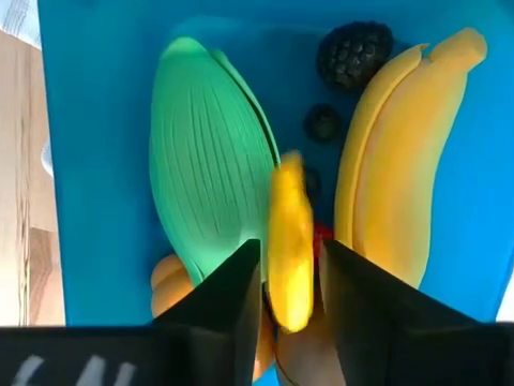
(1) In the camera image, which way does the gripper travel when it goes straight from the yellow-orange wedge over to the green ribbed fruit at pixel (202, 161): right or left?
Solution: left
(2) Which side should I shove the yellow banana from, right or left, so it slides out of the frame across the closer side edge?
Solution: left
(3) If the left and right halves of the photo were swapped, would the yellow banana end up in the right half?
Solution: no
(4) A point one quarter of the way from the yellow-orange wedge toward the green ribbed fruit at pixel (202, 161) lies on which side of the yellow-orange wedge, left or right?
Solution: left
